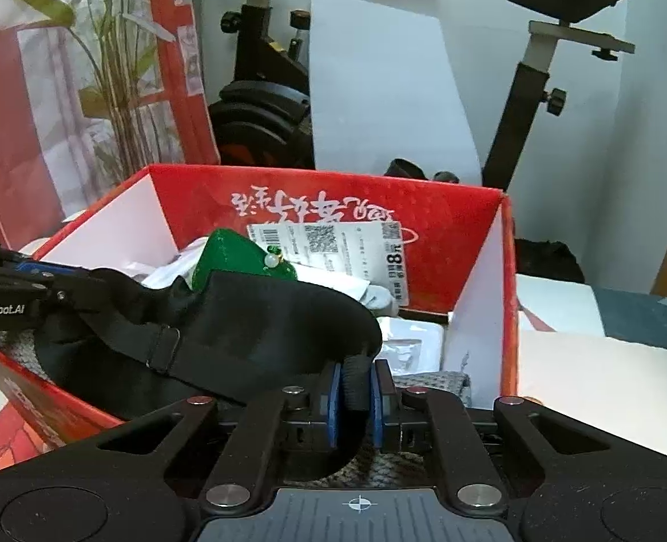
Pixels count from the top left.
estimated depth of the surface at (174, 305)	22.1 centimetres.
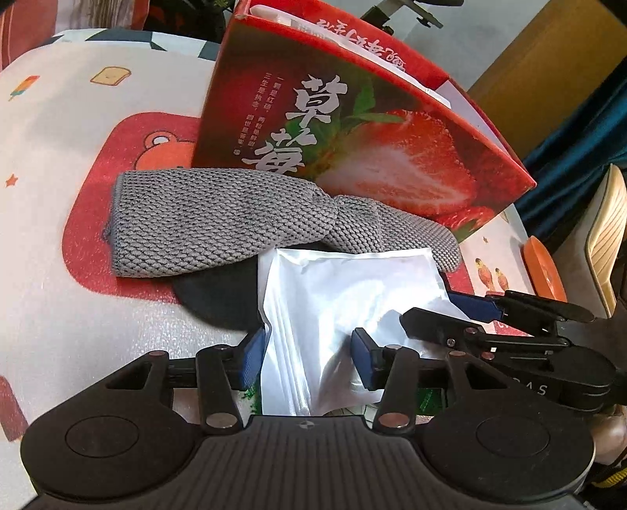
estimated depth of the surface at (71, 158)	16.2 centimetres.
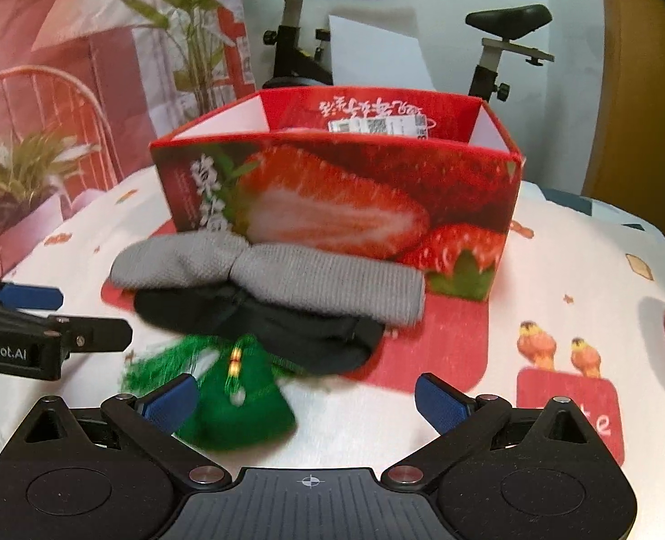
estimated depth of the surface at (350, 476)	5.5 centimetres.
